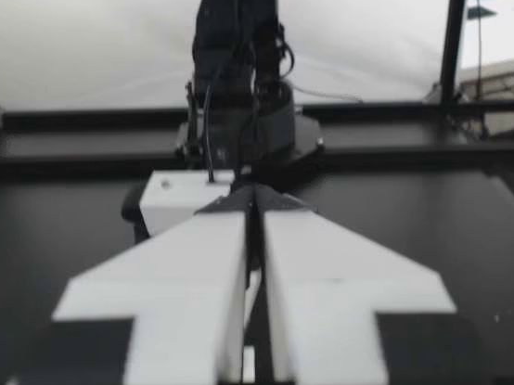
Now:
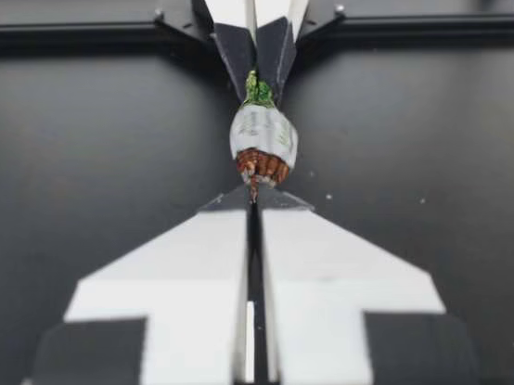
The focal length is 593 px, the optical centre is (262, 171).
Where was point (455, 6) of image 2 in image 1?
[416, 140]
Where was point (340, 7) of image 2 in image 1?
[321, 141]
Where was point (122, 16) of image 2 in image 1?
[149, 150]
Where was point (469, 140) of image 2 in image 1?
[424, 237]
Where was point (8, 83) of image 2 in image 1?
[60, 199]
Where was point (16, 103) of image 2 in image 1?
[67, 214]
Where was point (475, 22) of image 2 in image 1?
[429, 152]
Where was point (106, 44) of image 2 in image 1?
[137, 170]
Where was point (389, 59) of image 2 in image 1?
[362, 180]
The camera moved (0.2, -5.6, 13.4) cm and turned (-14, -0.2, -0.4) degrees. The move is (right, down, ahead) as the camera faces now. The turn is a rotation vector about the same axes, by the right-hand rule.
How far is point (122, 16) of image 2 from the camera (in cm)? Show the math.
Same point in image 1: (149, 150)
Lens distortion: small
With the camera's turn undone = (149, 150) rotated by (14, 0.2, 0.4) degrees = (147, 0)
Disparity in x = 147 − 122 = 25 px
Pixels from centre = 147 − 262 = -115 px
Depth = (focal length × move right − pixels from centre × move ahead) ÷ disparity = (593 × 0.2 − (-115) × 13.4) ÷ 25 = (118.6 − (-1541)) ÷ 25 = 1659.6 ÷ 25 = 66.4 cm
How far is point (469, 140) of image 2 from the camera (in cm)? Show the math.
Same point in image 1: (424, 237)
Lens distortion: small
With the camera's turn undone = (424, 237) rotated by (14, 0.2, 0.4) degrees = (427, 93)
Disparity in y = 93 − 140 = -47 px
Pixels from centre = 93 − 171 = -78 px
Depth = (focal length × move down − pixels from centre × move ahead) ÷ disparity = (593 × (-5.6) − (-78) × 13.4) ÷ (-47) = (-3320.8 − (-1045.2)) ÷ (-47) = -2275.6 ÷ (-47) = 48.4 cm
